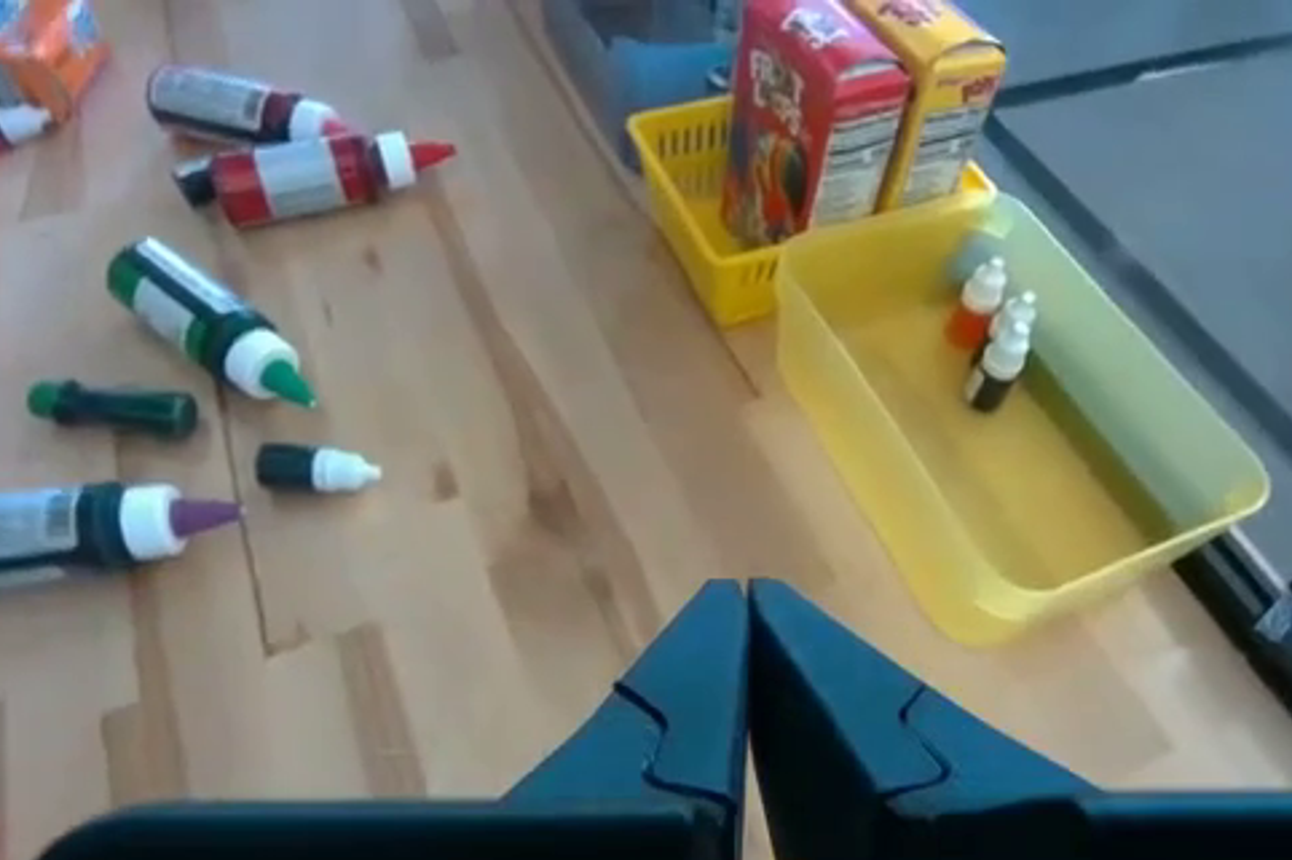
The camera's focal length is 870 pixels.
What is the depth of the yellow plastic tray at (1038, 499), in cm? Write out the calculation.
Actual size ~ 13.6 cm
Edge pixels: (847, 484), (1123, 314)
Size in the image = sqrt((1123 - 847)**2 + (484 - 314)**2) = 324 px
Depth = focal length * actual size / size in the image = 870 * 13.6 / 324 = 36.5 cm
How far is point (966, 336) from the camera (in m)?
0.420
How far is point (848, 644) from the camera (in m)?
0.085
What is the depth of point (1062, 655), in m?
0.345
